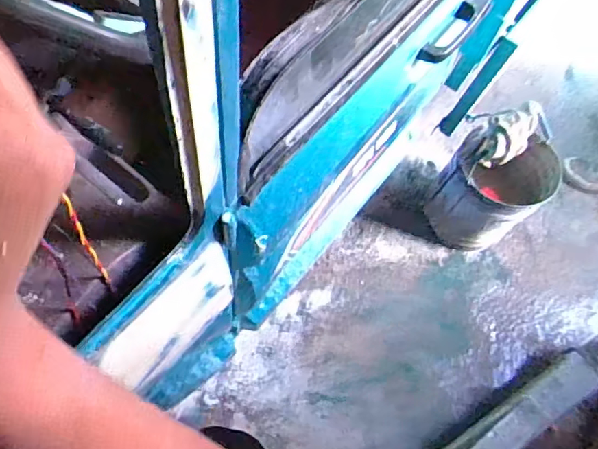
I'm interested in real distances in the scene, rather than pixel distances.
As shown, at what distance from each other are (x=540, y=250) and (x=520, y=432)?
0.61m

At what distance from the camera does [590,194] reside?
196.6cm

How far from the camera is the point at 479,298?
5.784 ft

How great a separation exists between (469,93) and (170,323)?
3.752 feet

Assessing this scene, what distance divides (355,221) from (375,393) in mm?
539

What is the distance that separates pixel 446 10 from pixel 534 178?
83.4 cm

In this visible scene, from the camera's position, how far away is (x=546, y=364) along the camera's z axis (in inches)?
64.60

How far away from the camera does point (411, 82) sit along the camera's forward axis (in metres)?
0.91

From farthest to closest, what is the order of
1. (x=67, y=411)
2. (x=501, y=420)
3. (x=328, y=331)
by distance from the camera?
(x=328, y=331)
(x=501, y=420)
(x=67, y=411)

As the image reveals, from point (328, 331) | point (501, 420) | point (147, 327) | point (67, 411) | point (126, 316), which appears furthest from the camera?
point (328, 331)

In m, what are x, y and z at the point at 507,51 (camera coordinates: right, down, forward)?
(0.487, -0.415, 1.352)

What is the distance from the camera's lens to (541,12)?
229.7cm

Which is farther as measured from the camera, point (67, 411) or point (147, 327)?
point (147, 327)

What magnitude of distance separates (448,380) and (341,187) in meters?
0.91

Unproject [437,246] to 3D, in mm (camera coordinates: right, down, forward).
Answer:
(431, 70, 1804)

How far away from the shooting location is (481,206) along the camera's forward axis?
163.7cm

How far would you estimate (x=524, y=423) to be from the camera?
1.52 meters

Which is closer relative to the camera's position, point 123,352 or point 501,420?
point 123,352

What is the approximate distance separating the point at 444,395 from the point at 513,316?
1.044ft

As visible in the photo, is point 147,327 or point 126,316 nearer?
point 126,316

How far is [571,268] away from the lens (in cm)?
179.9

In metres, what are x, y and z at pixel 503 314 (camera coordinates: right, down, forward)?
(0.607, 0.270, 1.732)

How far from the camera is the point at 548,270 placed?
5.867 ft
